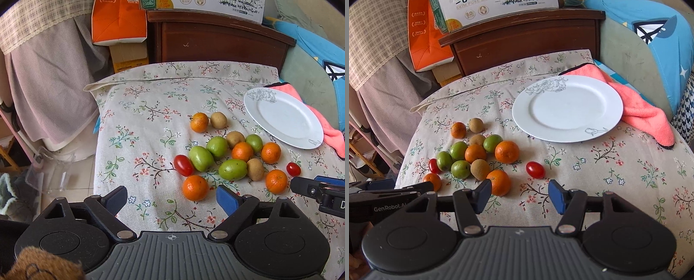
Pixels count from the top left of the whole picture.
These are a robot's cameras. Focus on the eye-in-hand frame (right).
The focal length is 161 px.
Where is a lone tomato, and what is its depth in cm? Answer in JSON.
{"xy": [535, 170], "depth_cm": 19.6}
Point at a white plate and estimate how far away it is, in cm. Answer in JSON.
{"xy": [567, 112], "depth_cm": 26.6}
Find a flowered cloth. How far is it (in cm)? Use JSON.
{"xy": [618, 172], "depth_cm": 18.3}
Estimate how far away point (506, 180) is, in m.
0.189
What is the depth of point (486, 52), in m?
0.399
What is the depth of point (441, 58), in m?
0.454
